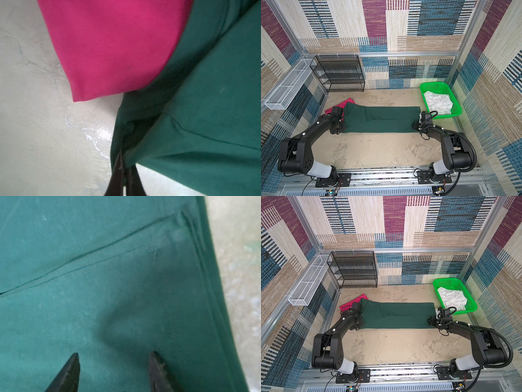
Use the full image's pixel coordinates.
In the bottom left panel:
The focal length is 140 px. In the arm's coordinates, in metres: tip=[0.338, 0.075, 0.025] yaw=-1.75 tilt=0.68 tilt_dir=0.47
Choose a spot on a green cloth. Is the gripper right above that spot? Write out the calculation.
Green cloth: at (67, 266)
Going straight down, the gripper lands at: (120, 356)
Error right in the image: about -0.044 m
Error up in the image: about 0.064 m
Image right, in the arm's axes = (cos(yaw), sin(yaw)) = (cos(-1.75), sin(-1.75)) = (-0.178, -0.984)
Image up, in the arm's axes = (-sin(yaw), cos(yaw)) = (0.984, -0.178)
Move = error right * image right + error up * image up = -0.044 * (-0.178, -0.984) + 0.064 * (0.984, -0.178) = (0.071, 0.032) m
Target = tip + move = (0.338, 0.075) + (0.071, 0.032) = (0.409, 0.107) m
Length of the move = sqrt(0.071^2 + 0.032^2) = 0.078 m
Lined up (within 0.02 m)? 0.078 >= 0.02, so no
